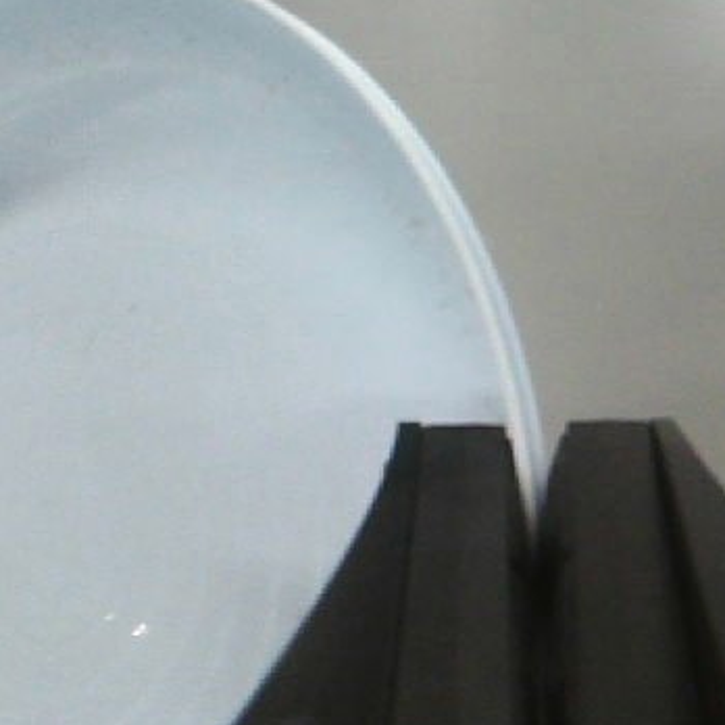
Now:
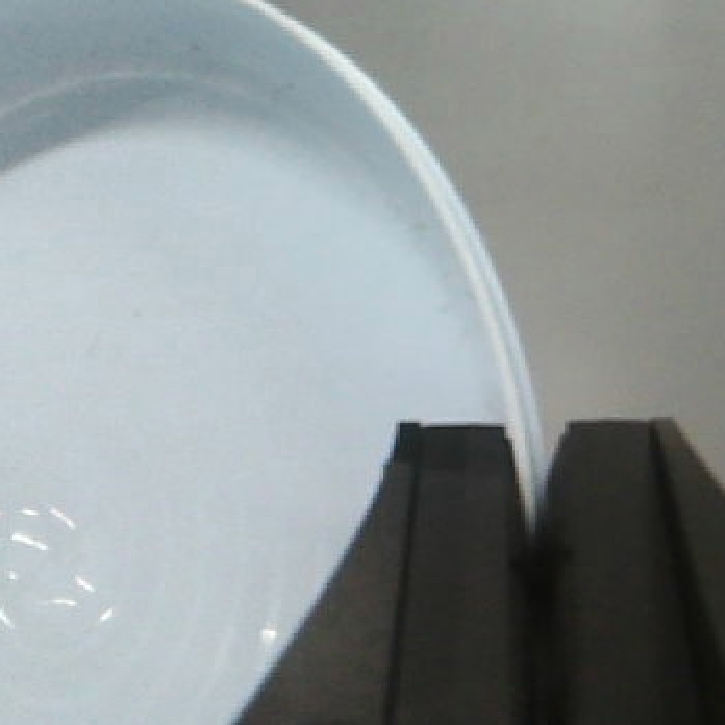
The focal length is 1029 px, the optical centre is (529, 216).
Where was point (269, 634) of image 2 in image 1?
[272, 630]
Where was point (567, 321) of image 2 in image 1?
[566, 323]
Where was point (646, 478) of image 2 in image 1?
on the gripper
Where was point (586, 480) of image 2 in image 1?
on the gripper
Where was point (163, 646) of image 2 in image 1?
[166, 643]
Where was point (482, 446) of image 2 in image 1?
on the gripper
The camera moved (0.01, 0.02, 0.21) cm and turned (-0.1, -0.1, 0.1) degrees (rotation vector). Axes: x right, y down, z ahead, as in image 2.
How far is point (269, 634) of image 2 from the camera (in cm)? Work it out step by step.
Same point in image 1: (272, 630)
Lens distortion: small
Corrected for the turn = (272, 630) rotated by (0.1, 0.1, -0.1) degrees = (275, 628)
Disparity in x = 275 - 269 = 6 px, too small to triangulate
Estimated depth ~ 15.5 cm
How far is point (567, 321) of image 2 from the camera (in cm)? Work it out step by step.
Same point in image 1: (566, 323)
Lens distortion: small
Corrected for the turn = (566, 323) rotated by (0.1, 0.1, -0.1) degrees = (568, 321)
Disparity in x = 568 - 567 = 1 px, too small to triangulate
Estimated depth ~ 150.3 cm
